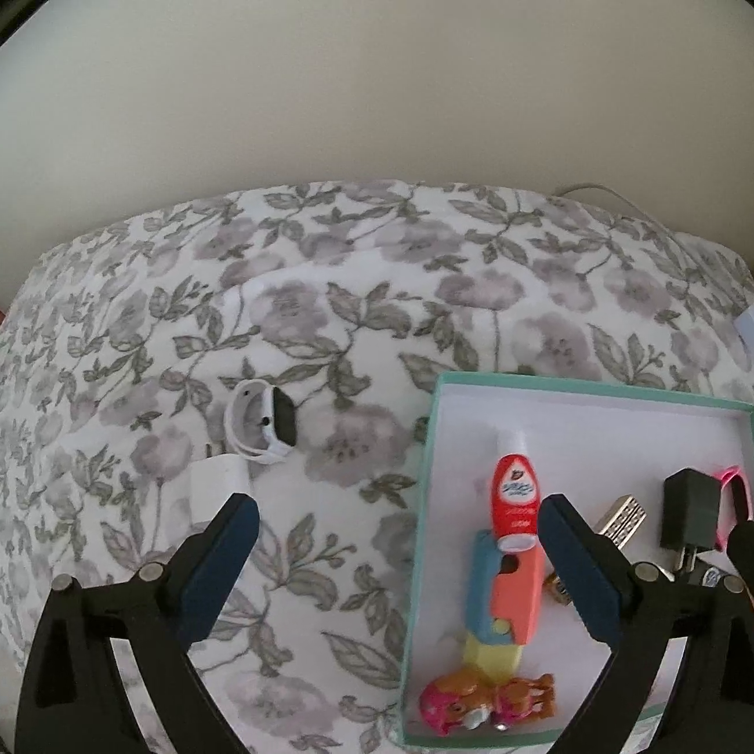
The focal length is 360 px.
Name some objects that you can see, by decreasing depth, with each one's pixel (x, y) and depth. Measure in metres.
- white smartwatch: [260, 425], 0.247 m
- white power adapter: [214, 479], 0.206 m
- red glue bottle: [515, 499], 0.177 m
- yellow block: [500, 663], 0.158 m

